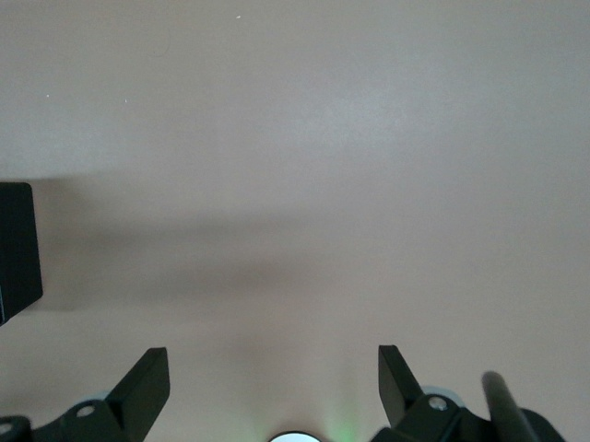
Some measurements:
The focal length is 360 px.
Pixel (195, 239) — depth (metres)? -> 0.654 m
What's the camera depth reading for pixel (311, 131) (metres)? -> 0.616 m
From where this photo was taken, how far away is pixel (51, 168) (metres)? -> 0.638 m
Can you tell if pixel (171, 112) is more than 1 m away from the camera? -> no
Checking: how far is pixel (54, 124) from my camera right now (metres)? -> 0.625 m
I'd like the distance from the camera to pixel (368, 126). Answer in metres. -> 0.612 m
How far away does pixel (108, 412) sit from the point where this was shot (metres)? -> 0.105 m
